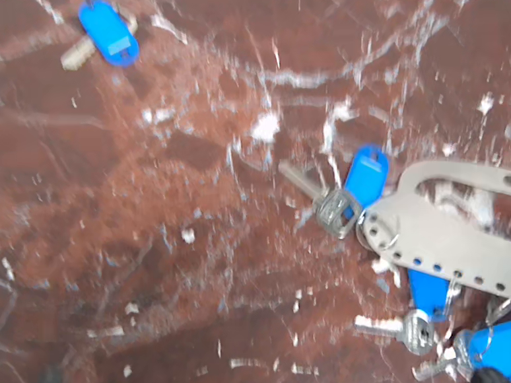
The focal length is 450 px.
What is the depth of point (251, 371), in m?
0.213
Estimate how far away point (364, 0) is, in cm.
33.7
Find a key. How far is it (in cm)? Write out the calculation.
Pixel: (339, 210)
Endpoints: (299, 168), (353, 228)
Span in pixels = sqrt((353 - 299)**2 + (228 - 168)**2) = 81 px
True span ~ 4.5 cm
Depth = focal length * true span / span in pixels = 450 * 4.5 / 81 = 25.0 cm
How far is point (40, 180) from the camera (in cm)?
23.7
